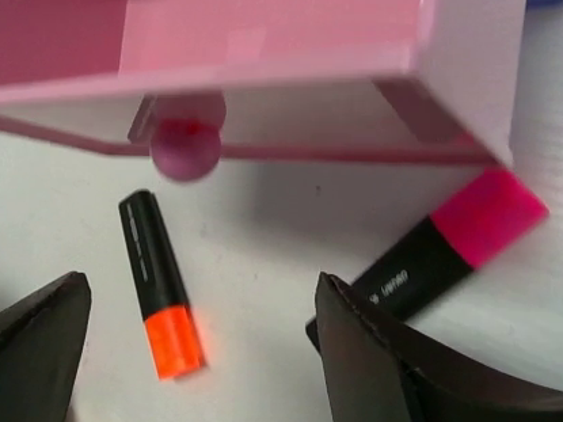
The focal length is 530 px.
Give me the depth of the point at <286, 202>.
Answer: 0.261 m
What depth does the camera see the point at <196, 23> at?
Answer: 0.190 m
If you stretched a string from the point at <269, 368> straight to the point at <286, 202>, how long would it be?
Answer: 0.081 m
Please tell me the depth of the point at <406, 239> as seen from the camera.
Answer: 0.216 m
How far into the scene is the point at <269, 368>, counting from the camera?
Answer: 0.255 m
nearer the camera? the point at <84, 390> or the point at <305, 136>
Answer: the point at <305, 136>
Estimate depth: the point at <512, 59>.
Answer: 0.123 m
